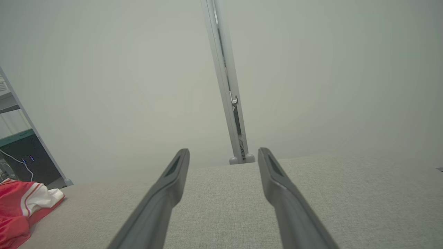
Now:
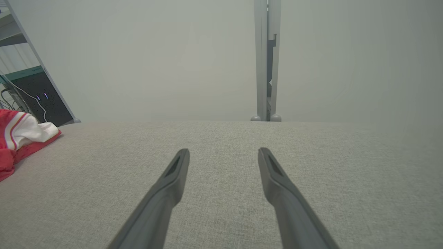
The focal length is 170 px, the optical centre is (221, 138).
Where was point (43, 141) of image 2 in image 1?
[51, 206]
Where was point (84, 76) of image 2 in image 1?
[77, 140]
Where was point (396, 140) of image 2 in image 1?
[322, 169]
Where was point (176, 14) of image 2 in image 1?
[159, 87]
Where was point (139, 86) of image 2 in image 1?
[130, 144]
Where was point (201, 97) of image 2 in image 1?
[185, 147]
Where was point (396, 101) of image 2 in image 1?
[338, 132]
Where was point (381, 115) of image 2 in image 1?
[330, 144]
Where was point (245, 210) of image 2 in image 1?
[219, 234]
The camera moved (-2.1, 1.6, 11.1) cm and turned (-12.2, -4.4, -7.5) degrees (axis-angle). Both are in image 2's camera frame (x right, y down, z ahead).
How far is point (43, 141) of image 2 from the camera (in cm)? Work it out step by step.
In image 1: (51, 206)
Lens distortion: too large to triangulate
Depth ~ 35.8 cm
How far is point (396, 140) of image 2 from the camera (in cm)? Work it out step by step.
In image 1: (322, 169)
Lens distortion: too large to triangulate
Depth ~ 24.3 cm
